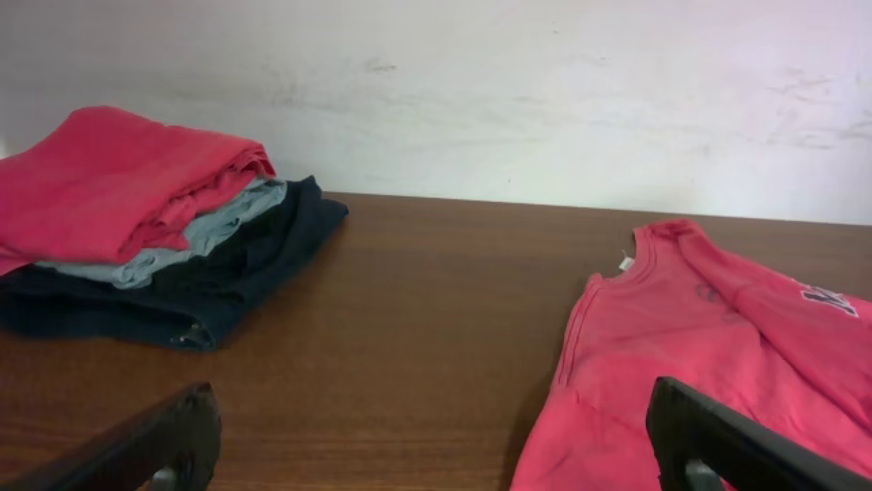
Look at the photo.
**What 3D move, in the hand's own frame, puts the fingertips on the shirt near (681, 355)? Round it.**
Right by 8 in / down by 7 in / forward by 9 in

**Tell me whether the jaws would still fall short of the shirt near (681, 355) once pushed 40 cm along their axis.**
Nope

